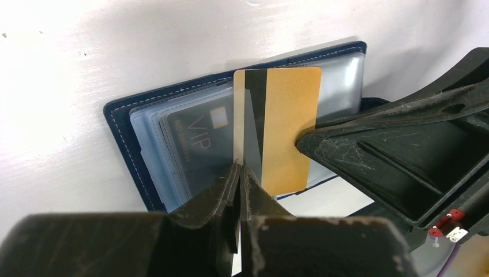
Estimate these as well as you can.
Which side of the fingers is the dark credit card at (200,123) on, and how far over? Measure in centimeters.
It's 2.0 centimetres left.
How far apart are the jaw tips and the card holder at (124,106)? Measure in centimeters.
The card holder at (124,106) is 7.0 centimetres away.
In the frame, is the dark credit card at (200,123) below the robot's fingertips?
No.
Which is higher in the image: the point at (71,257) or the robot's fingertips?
In the image, the robot's fingertips appear higher than the point at (71,257).
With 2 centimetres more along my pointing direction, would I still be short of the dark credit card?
no
